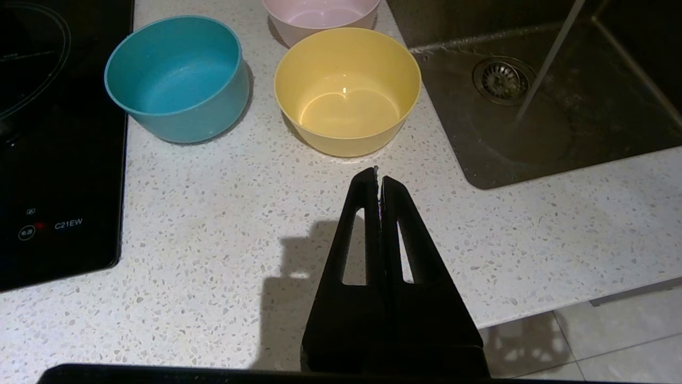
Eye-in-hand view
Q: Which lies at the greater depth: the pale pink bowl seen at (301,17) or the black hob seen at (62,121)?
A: The pale pink bowl
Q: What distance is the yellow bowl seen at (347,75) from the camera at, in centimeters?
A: 32.1 centimeters
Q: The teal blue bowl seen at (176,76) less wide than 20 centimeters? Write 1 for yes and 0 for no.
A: 1
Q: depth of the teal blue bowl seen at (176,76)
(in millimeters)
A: 327 millimeters
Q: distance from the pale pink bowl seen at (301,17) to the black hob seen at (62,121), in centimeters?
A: 25.7 centimeters
